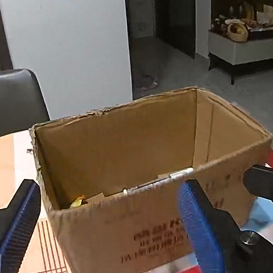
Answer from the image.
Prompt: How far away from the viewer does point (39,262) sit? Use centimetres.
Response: About 31.6 cm.

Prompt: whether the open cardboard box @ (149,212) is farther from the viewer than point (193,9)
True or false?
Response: false

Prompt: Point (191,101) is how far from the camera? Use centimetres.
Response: The camera is 37.4 cm from point (191,101).

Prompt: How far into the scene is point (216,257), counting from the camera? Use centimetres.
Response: It's roughly 7.7 cm from the lens.

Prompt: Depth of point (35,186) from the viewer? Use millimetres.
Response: Close to 109 mm.

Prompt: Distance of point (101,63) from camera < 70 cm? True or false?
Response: false

